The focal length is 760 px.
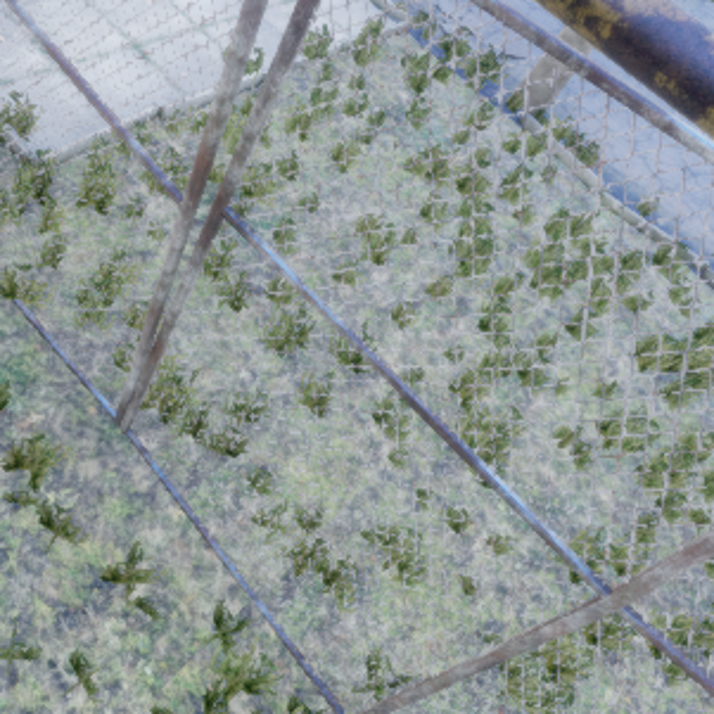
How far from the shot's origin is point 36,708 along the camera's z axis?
4303mm

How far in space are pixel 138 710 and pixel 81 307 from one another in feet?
8.91

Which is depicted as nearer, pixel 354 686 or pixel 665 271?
pixel 354 686

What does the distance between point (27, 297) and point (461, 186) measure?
5087 millimetres

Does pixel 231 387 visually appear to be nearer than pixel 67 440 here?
No

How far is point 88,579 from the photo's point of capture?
4784 millimetres

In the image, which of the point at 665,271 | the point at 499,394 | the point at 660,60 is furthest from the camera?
the point at 665,271

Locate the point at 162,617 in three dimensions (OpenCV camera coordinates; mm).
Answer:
(-1241, 1603, 4745)

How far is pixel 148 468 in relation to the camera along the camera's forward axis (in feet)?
17.6

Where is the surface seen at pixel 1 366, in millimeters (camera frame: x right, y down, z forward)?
(-2607, 63, 5230)

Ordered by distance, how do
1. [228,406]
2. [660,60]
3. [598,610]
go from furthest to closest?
[228,406] → [598,610] → [660,60]

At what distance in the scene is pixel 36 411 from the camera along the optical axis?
518 cm

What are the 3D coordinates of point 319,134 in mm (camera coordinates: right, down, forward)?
(-465, -2503, 8278)

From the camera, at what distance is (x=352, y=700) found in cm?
518

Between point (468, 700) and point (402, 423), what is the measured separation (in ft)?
6.47

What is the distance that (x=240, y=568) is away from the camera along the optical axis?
5293 mm

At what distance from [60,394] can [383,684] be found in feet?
9.56

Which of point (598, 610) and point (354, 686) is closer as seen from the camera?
point (598, 610)

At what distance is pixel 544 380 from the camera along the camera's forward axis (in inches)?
288

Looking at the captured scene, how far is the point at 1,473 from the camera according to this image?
4.86m

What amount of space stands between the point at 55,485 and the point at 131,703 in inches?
56.5

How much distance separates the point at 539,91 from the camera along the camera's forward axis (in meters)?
10.1

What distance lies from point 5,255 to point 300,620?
11.7 feet
